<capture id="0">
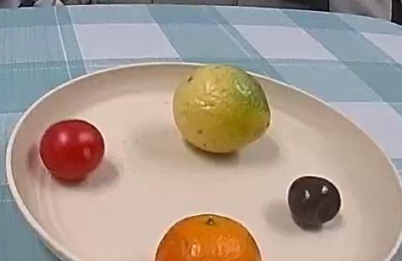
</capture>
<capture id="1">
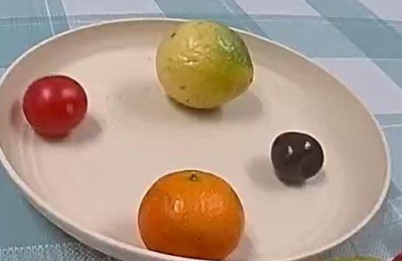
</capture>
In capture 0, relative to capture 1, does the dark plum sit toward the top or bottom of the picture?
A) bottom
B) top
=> A)
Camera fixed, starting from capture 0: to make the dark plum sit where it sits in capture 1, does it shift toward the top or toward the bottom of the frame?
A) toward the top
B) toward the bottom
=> A)
